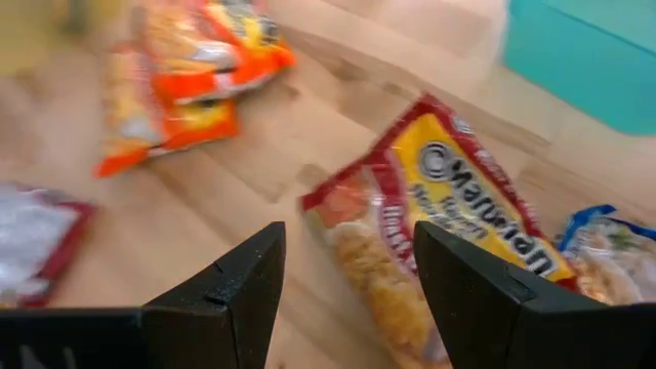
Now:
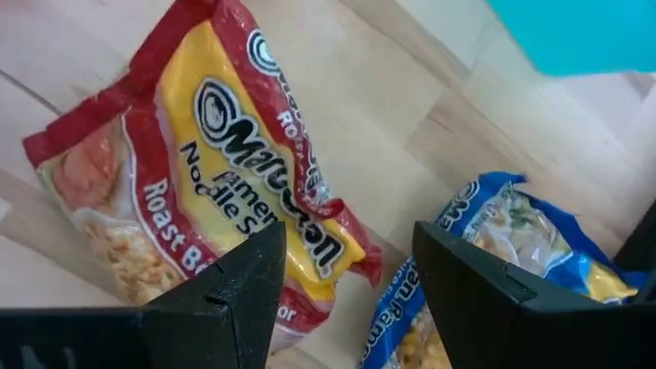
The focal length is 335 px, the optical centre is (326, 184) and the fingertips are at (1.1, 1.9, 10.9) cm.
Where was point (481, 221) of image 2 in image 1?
[578, 246]
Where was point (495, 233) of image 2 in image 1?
[595, 255]
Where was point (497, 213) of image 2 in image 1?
[593, 238]
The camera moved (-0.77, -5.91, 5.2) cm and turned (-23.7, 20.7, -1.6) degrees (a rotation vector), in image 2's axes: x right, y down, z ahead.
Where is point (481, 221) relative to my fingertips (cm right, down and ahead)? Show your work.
Same point in image 1: (578, 246)
Lens distortion: small
Without the rotation = (578, 246) rotated by (23.7, -20.7, 1.6) degrees = (424, 110)
Parallax in y = 110 − 221 = -111 px
Pixels from centre = 110 − 184 = -74 px
Depth = (focal length × move down − pixels from centre × move ahead) ÷ parallax = (335 × (-5.91) − (-74) × 5.2) ÷ (-111) = (-1979.85 − (-384.8)) ÷ (-111) = -1595.05 ÷ (-111) = 14.4 cm
Right of the camera = (x − centre x) × depth ÷ focal length = (481 − 326) × 14.4 ÷ 335 = 6.7 cm
Down from the camera = (y − centre y) × depth ÷ focal length = (221 − 184) × 14.4 ÷ 335 = 1.6 cm
Offset = (right, down, depth) − fingertips = (6.7, 1.6, 14.4) − (1.1, 1.9, 10.9) = (5.6, -0.3, 3.5) cm
Would closing now pinch that exact spot? no
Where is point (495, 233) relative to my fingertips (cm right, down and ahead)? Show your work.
Same point in image 1: (595, 255)
Lens distortion: small
Without the rotation = (595, 255) rotated by (23.7, -20.7, 1.6) degrees = (434, 118)
Parallax in y = 118 − 233 = -115 px
Pixels from centre = 118 − 184 = -66 px
Depth = (focal length × move down − pixels from centre × move ahead) ÷ parallax = (335 × (-5.91) − (-66) × 5.2) ÷ (-115) = (-1979.85 − (-343.2)) ÷ (-115) = -1636.65 ÷ (-115) = 14.2 cm
Right of the camera = (x − centre x) × depth ÷ focal length = (495 − 326) × 14.2 ÷ 335 = 7.2 cm
Down from the camera = (y − centre y) × depth ÷ focal length = (233 − 184) × 14.2 ÷ 335 = 2.1 cm
Offset = (right, down, depth) − fingertips = (7.2, 2.1, 14.2) − (1.1, 1.9, 10.9) = (6.1, 0.2, 3.3) cm
Would closing now pinch that exact spot? no
